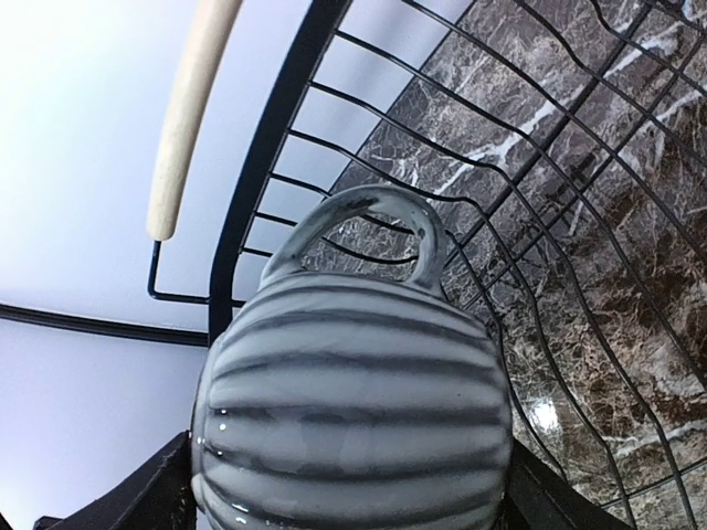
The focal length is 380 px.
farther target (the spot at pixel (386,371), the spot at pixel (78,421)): spot at pixel (78,421)
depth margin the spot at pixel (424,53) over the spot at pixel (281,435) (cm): 27.5
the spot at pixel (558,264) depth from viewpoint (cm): 18.6
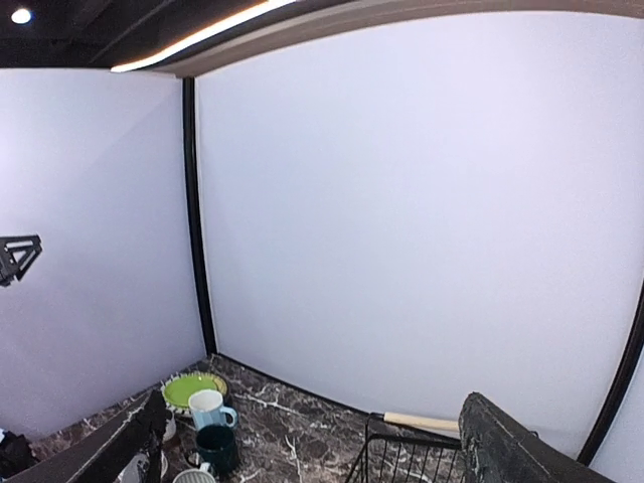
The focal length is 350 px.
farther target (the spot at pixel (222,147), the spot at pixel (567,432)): spot at pixel (222,147)
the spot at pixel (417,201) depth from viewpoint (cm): 66.6
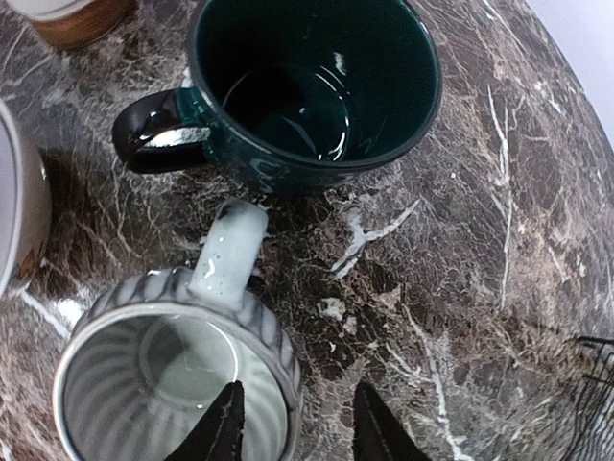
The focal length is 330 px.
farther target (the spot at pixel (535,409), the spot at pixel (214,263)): spot at pixel (535,409)
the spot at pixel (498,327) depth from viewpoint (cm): 20.3
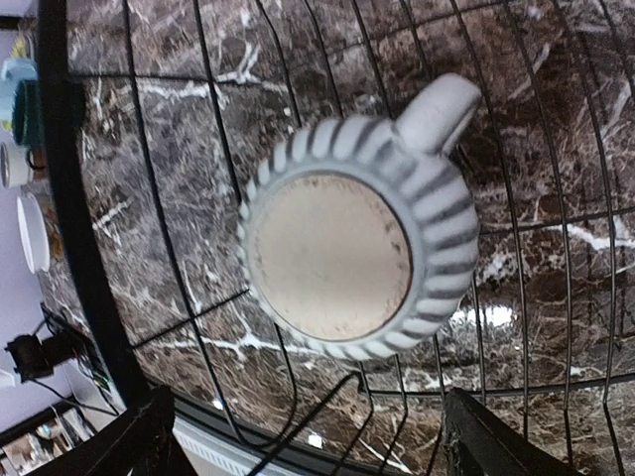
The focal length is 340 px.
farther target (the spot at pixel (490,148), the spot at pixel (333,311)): spot at pixel (490,148)
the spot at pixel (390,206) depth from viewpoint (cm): 10.0
